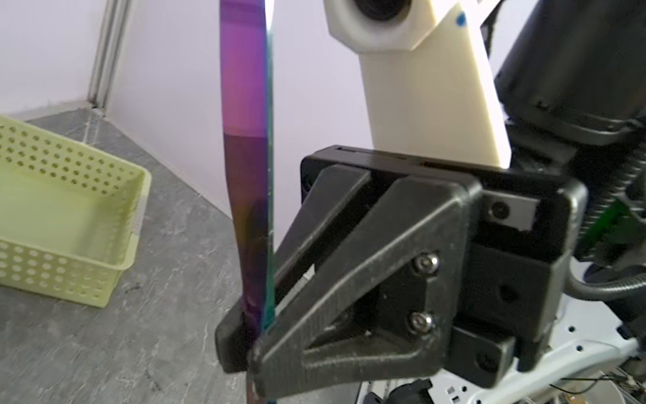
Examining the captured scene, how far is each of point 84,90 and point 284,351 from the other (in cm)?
88.5

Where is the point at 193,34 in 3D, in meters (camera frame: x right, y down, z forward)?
(-0.240, -0.282, 0.735)

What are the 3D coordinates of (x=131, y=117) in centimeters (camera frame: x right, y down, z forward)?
(-40.7, -16.5, 81.7)

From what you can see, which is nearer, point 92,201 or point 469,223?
point 469,223

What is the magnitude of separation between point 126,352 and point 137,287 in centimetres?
9.9

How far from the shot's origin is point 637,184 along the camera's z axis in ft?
0.721

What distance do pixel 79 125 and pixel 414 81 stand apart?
749 mm

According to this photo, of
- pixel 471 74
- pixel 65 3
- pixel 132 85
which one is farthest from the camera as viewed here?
pixel 132 85

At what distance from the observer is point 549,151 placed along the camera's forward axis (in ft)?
0.649

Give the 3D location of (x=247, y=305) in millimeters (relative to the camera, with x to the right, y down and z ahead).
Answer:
(-21, 27, 107)

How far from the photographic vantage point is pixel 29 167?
53.8cm

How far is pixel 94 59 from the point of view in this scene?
778 mm

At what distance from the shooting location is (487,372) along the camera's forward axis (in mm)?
143

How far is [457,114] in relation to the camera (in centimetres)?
14.4

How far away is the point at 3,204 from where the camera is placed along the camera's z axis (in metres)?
0.489

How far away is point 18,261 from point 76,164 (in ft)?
0.646

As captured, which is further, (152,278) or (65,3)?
(65,3)

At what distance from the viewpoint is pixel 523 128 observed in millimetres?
202

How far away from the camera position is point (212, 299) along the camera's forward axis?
0.586 metres

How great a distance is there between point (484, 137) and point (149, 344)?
0.465 meters

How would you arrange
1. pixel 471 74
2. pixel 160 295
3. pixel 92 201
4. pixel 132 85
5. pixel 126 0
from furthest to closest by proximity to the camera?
pixel 132 85
pixel 126 0
pixel 92 201
pixel 160 295
pixel 471 74

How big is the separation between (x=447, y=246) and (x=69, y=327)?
1.534ft

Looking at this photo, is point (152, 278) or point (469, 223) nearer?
point (469, 223)
